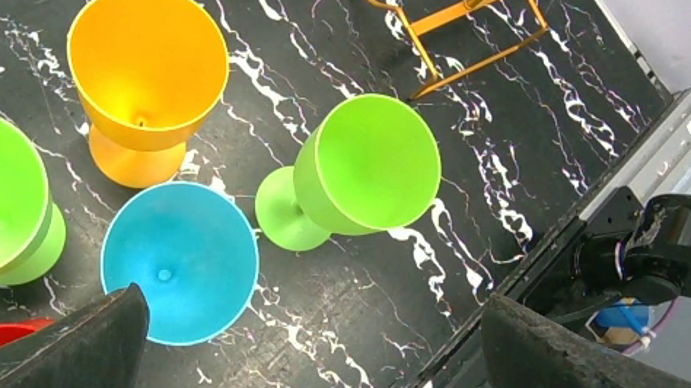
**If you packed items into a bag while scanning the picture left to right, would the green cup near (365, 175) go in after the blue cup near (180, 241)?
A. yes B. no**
A

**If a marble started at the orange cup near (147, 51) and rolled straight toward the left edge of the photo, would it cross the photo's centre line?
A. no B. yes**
A

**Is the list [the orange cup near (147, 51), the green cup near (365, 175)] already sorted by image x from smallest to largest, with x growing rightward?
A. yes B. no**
A

